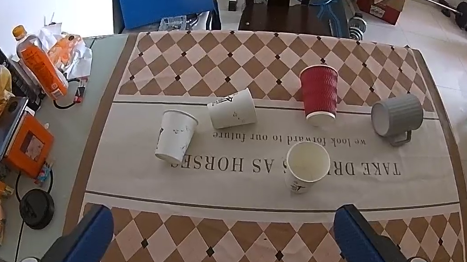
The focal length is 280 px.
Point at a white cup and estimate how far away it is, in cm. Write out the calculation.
Location: (178, 125)
Edge pixels: (163, 160), (183, 111)
Size in pixels = sqrt((183 - 163)^2 + (160 - 111)^2) = 53 px
True size: about 10.1 cm
Depth = focal length * true size / size in pixels = 280 * 10.1 / 53 = 53.4 cm
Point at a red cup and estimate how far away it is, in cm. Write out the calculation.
Location: (318, 80)
Edge pixels: (318, 64), (318, 126)
Size in pixels = 126 - 64 = 62 px
True size: about 13.2 cm
Depth = focal length * true size / size in pixels = 280 * 13.2 / 62 = 59.6 cm
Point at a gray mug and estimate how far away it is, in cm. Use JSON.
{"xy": [395, 117], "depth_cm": 49.9}
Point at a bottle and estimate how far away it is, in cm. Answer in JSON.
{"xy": [31, 52], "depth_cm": 51.0}
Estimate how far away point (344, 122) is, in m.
0.583
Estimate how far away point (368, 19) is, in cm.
193.8
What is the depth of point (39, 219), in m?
0.469
